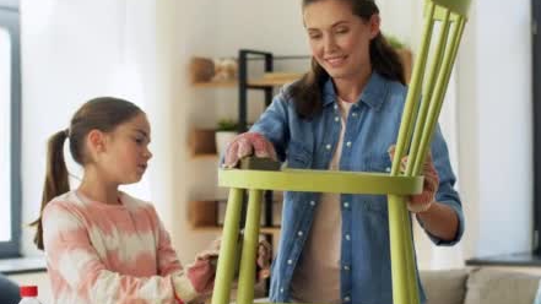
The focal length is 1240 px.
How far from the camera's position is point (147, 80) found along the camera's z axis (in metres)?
5.84

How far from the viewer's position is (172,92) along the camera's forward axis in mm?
6030

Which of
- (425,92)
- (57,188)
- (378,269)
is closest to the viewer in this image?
(425,92)

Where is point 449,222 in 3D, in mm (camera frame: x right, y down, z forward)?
(306, 121, 2119)

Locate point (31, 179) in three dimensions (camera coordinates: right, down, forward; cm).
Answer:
(-117, 14, 610)

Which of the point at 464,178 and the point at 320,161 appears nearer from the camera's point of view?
the point at 320,161

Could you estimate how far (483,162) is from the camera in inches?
241

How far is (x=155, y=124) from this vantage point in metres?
5.95

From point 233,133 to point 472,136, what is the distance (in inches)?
46.5

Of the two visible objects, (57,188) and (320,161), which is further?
(57,188)

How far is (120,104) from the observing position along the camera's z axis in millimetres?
2563

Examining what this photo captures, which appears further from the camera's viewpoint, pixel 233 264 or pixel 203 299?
pixel 203 299

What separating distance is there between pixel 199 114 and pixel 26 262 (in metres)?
1.17

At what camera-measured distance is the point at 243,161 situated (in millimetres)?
1862

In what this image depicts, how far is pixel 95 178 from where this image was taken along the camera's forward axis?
2520mm

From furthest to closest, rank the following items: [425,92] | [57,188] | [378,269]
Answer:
[57,188] → [378,269] → [425,92]

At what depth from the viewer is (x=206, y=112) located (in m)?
6.40

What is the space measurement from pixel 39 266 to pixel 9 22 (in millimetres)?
1223

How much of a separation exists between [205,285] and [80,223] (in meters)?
0.35

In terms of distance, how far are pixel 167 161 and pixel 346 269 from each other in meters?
3.93

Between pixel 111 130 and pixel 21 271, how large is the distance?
3.24 metres

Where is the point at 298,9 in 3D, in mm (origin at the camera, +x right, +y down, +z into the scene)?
(147, -745, 6477)

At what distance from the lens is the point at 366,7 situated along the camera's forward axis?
2.10 m
